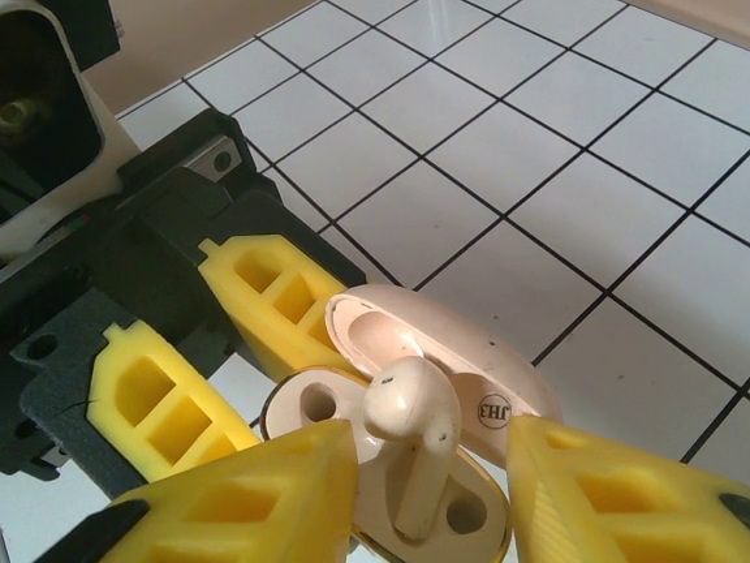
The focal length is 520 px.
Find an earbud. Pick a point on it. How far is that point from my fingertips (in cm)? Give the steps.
Where the fingertips would meet: at (427, 445), depth ≈ 9.3 cm
Earbud: at (412, 403), depth ≈ 9.2 cm
Forward = object depth - fingertip depth = 9.2 - 9.3 = -0.1 cm
Right of the fingertips ≈ -0.3 cm
Down from the fingertips ≈ -0.8 cm
Total distance = √(forward² + right² + down²) = √((-0.1)² + (-0.3)² + (-0.8)²) = 0.9 cm
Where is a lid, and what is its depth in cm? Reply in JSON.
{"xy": [380, 325], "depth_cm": 10.6}
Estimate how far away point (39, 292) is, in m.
0.126
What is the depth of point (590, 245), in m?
0.385
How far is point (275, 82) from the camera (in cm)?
55.6
